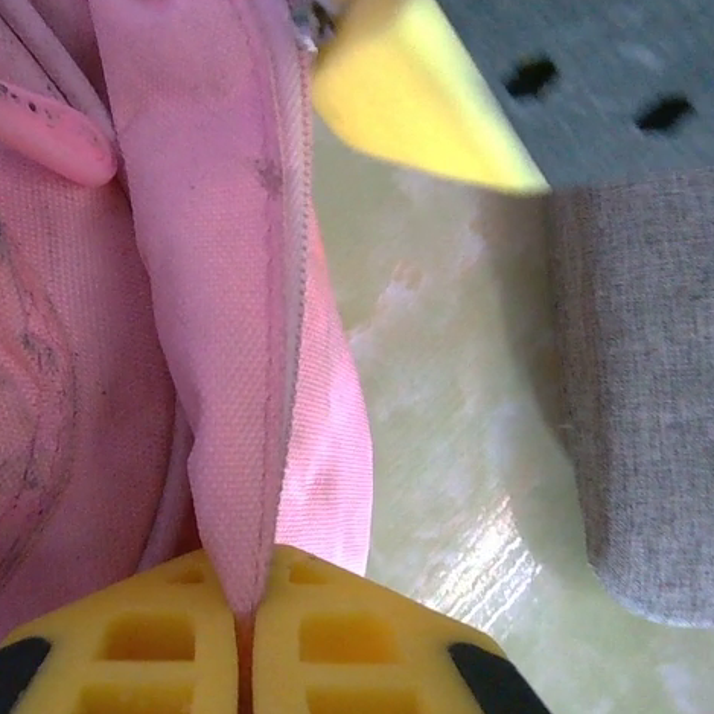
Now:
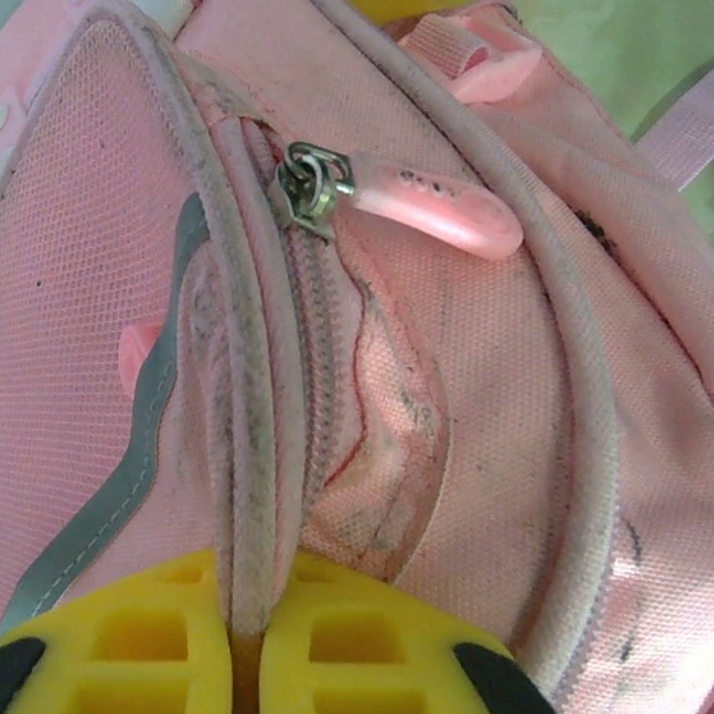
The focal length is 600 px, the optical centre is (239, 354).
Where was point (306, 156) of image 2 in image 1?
moved
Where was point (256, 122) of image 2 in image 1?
moved
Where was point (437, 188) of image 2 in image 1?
moved
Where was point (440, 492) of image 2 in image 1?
moved
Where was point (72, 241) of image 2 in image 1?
out of view
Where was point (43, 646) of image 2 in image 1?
on the gripper
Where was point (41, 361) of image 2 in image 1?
out of view
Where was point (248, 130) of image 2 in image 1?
moved
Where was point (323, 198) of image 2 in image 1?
moved
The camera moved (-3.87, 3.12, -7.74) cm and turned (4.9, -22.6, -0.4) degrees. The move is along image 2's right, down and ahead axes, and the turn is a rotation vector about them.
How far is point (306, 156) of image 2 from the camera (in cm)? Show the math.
In image 1: it moved, so can't triangulate
Depth: about 7.9 cm
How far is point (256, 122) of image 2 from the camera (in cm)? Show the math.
In image 1: it moved, so can't triangulate
Depth: about 8.6 cm
